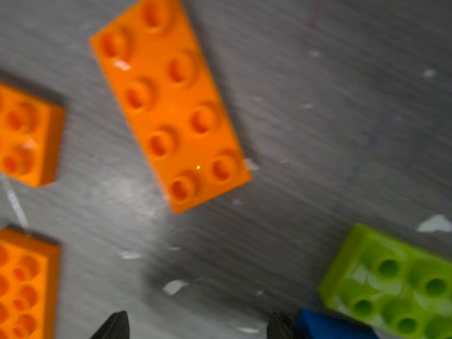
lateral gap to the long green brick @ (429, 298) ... Right by 7.7 centimeters
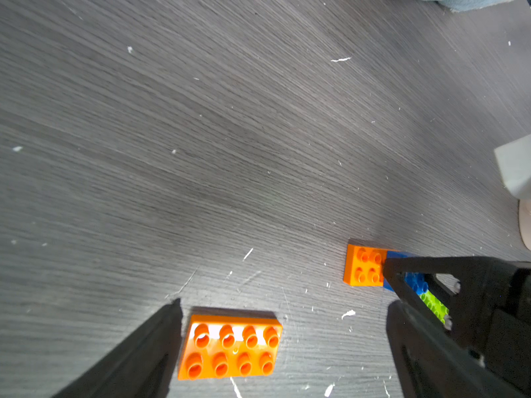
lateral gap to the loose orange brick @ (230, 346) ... Left by 3.1 centimeters
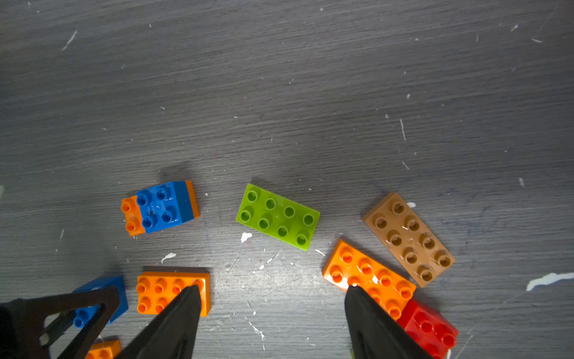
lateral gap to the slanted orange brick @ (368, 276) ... Right by 6.8 centimeters
